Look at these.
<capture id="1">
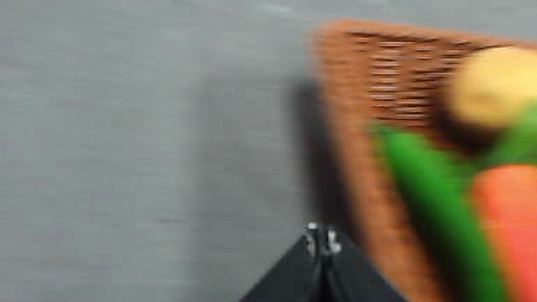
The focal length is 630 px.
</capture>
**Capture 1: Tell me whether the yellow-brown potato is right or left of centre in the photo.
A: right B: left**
A

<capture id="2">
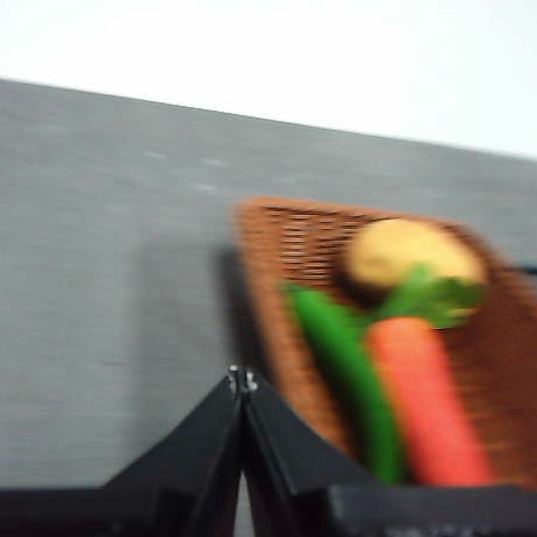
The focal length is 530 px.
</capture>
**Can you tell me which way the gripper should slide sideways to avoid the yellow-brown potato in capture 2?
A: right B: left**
B

